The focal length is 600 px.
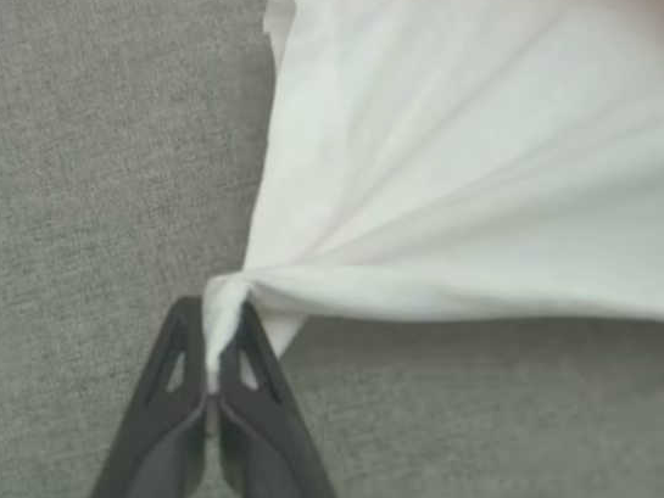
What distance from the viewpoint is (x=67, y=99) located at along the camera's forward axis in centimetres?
15.8

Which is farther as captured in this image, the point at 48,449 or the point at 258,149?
the point at 258,149

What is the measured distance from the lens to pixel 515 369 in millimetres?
149

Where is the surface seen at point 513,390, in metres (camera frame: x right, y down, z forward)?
(0.040, 0.032, 0.147)

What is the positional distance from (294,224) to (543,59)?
8.2cm

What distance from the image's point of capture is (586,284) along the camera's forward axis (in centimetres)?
14.4

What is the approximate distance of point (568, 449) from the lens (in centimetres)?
14.5

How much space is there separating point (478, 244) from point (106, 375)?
0.09 m

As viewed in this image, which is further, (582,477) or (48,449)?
(582,477)

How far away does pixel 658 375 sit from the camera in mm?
155

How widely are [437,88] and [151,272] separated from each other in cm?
8.4

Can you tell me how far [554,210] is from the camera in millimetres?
145

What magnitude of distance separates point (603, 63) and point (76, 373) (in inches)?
5.94

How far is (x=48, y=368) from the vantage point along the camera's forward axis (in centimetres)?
12.8

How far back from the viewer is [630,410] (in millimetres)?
151

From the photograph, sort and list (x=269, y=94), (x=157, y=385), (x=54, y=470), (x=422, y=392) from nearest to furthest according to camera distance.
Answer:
1. (x=157, y=385)
2. (x=54, y=470)
3. (x=422, y=392)
4. (x=269, y=94)

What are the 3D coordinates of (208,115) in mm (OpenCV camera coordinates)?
(-33, -37, 163)

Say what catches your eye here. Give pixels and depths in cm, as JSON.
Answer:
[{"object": "white sleeve", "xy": [479, 185], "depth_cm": 14.3}]
